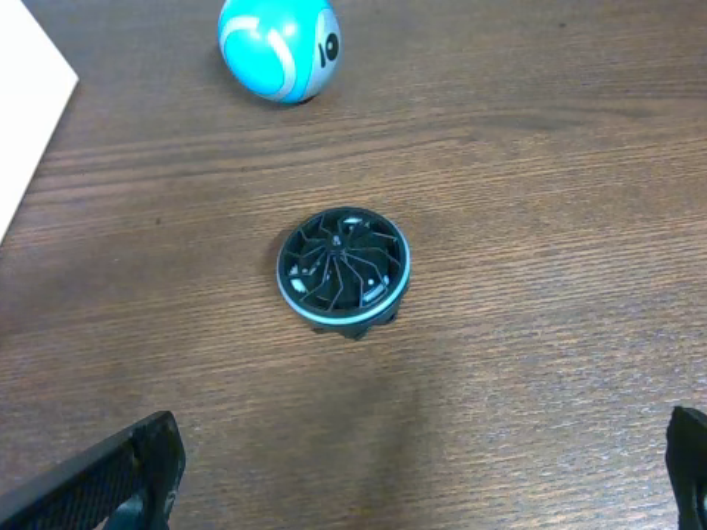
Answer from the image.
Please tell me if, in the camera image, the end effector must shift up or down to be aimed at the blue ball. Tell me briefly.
It has to go up to point at the blue ball.
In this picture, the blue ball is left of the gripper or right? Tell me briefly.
left
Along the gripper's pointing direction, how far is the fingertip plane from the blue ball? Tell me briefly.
170 millimeters more.
